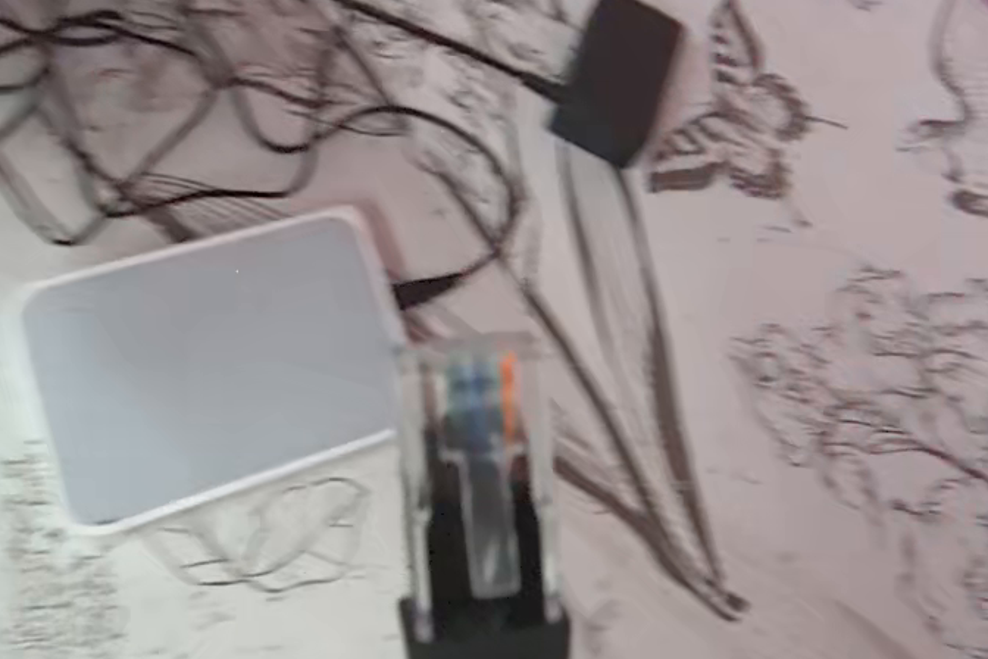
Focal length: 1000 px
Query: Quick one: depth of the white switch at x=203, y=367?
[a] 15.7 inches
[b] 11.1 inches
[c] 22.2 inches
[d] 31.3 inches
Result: b
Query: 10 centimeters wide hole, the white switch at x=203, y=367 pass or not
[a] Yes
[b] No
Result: a
